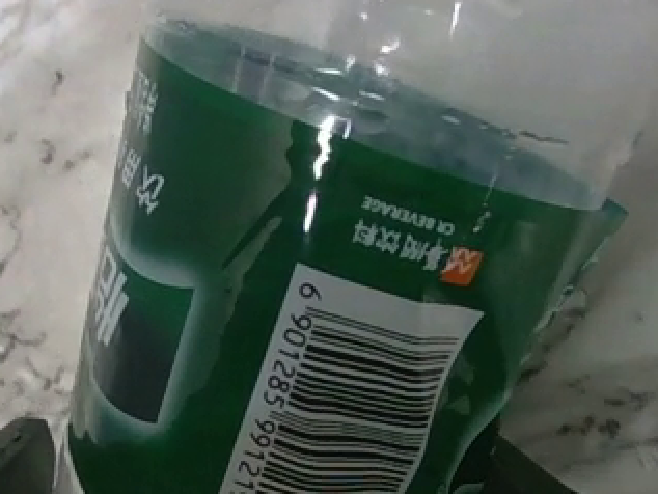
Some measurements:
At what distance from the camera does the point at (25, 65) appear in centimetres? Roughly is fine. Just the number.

17

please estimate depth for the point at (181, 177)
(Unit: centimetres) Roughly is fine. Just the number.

9

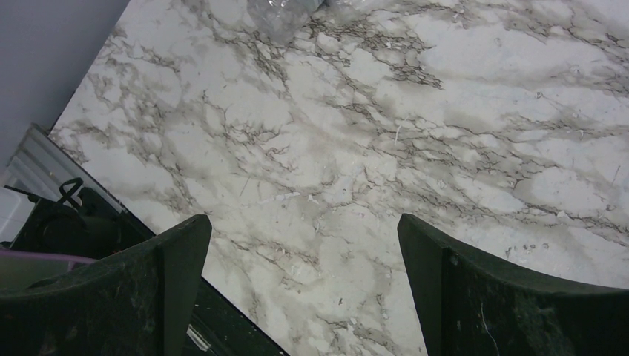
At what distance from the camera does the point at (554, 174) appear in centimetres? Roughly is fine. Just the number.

34

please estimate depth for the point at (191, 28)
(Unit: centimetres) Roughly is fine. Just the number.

52

